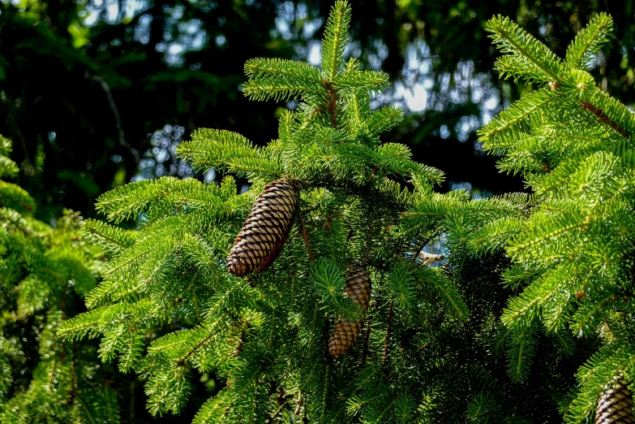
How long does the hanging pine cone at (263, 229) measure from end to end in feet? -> 0.4
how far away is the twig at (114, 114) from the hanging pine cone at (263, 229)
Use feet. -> 4.6
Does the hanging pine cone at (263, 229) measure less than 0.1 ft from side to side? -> Nope
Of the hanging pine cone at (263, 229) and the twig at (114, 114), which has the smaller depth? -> hanging pine cone
